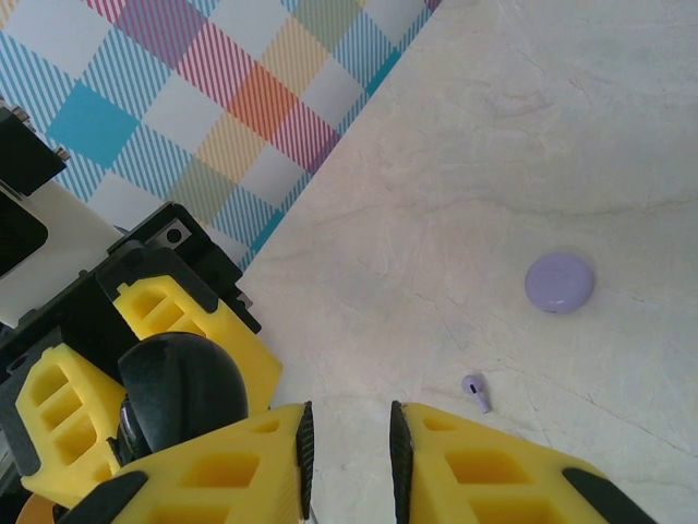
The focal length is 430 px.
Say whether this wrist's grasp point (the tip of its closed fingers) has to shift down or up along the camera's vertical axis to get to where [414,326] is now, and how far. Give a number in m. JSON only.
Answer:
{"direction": "down", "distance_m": 0.029}

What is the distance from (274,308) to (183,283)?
0.49m

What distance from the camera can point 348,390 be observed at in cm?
45.7

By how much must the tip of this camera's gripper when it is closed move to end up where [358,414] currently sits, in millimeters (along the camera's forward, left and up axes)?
(341, -13, -118)

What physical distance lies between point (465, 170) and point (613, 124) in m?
0.15

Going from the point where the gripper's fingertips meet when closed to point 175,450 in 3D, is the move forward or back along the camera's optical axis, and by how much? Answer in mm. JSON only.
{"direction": "back", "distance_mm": 24}

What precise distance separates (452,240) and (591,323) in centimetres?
16.3

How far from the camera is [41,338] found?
5.63 inches

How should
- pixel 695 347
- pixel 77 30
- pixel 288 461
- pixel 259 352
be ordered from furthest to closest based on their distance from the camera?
pixel 77 30 → pixel 695 347 → pixel 259 352 → pixel 288 461

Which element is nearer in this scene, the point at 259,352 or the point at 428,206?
the point at 259,352

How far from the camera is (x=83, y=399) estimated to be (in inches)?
4.70

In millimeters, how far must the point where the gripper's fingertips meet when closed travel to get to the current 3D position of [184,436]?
34

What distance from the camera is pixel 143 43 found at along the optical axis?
0.58 metres

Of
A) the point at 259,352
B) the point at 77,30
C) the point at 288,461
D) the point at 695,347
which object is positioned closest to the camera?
the point at 288,461

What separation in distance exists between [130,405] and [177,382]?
1.2 cm

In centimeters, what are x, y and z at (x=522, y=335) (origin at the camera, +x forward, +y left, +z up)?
(35.2, -14.8, -5.9)

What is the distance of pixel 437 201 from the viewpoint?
488 millimetres

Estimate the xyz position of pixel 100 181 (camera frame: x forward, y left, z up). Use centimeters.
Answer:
(63.3, 36.1, 12.2)

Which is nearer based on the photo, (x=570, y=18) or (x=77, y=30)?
(x=570, y=18)

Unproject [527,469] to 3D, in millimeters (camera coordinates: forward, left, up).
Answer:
(61, -26, -30)

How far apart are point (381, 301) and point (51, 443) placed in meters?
0.39

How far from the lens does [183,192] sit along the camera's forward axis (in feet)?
2.27

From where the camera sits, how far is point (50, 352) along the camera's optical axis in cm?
13.2

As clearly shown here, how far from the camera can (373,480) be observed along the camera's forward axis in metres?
0.39

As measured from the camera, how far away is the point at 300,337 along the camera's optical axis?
1.809 feet

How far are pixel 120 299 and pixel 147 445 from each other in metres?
0.07

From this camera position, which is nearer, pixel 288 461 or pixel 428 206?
pixel 288 461
